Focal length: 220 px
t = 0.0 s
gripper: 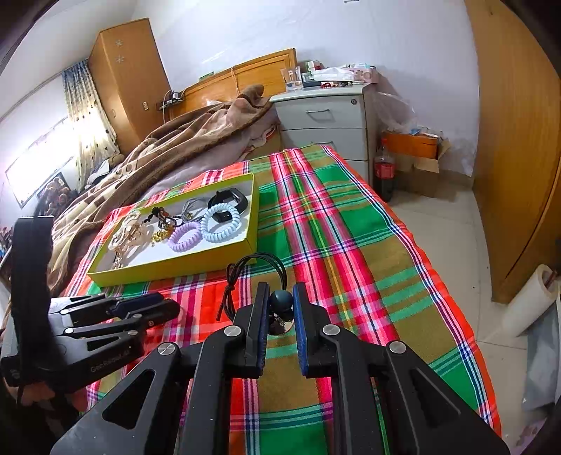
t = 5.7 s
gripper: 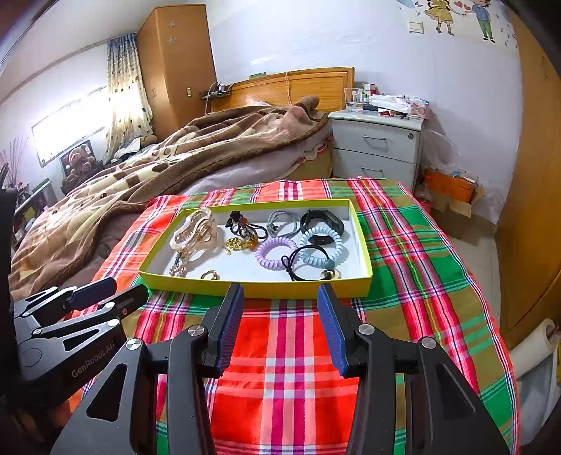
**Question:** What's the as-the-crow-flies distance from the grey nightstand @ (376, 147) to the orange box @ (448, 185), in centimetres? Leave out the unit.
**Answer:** 45

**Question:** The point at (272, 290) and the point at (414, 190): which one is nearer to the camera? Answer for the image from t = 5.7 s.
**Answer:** point at (272, 290)

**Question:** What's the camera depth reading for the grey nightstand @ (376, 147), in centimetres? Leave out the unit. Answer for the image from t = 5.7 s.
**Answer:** 77

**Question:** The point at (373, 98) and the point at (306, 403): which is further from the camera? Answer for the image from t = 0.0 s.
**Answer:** point at (373, 98)

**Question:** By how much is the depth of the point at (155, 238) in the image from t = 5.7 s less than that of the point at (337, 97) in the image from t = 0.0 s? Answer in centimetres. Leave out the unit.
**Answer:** 33

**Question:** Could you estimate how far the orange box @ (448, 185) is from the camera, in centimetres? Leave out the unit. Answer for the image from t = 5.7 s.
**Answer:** 80

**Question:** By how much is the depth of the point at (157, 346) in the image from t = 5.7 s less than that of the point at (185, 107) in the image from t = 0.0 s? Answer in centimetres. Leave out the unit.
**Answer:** 152

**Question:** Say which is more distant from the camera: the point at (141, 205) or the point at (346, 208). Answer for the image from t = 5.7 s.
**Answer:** point at (141, 205)

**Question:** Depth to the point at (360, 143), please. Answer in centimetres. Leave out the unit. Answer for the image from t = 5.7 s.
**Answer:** 81

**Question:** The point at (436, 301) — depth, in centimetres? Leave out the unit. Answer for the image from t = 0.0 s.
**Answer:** 14

